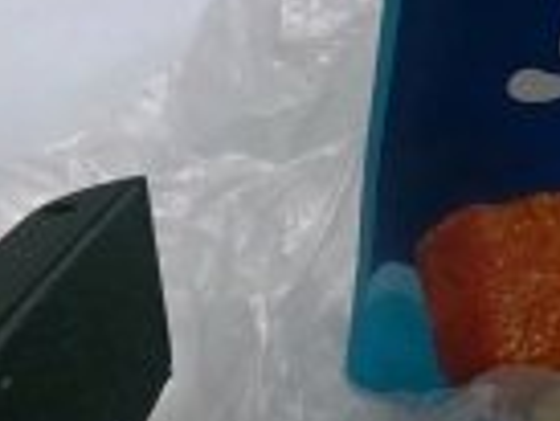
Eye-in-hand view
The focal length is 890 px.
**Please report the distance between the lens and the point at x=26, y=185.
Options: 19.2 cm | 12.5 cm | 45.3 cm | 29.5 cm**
29.5 cm

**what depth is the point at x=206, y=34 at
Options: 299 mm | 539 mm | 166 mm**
299 mm

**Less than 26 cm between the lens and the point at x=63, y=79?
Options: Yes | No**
No

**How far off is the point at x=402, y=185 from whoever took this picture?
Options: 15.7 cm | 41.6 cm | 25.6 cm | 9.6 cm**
15.7 cm

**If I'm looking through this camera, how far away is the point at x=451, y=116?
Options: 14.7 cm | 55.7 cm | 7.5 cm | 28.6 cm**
14.7 cm

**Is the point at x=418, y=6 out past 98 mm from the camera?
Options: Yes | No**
Yes

